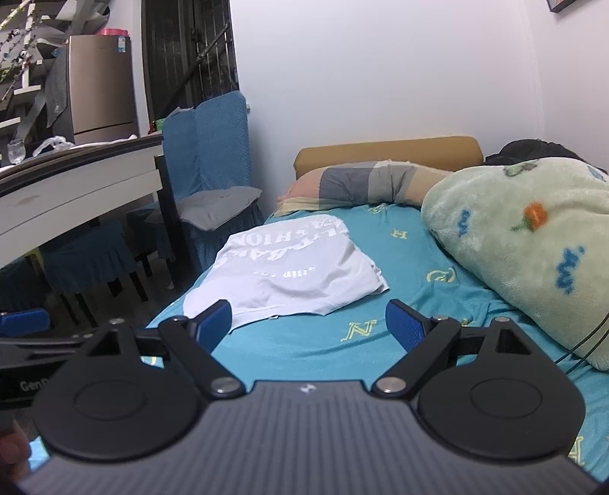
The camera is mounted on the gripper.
checking depth order, pixel (108, 194) or pixel (82, 177) nearer the camera?
pixel (82, 177)

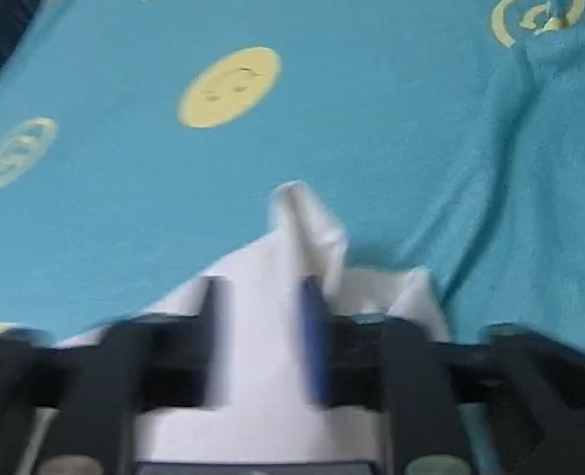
checking depth order, pixel (134, 157) or pixel (532, 421) nearer the camera?
pixel (532, 421)

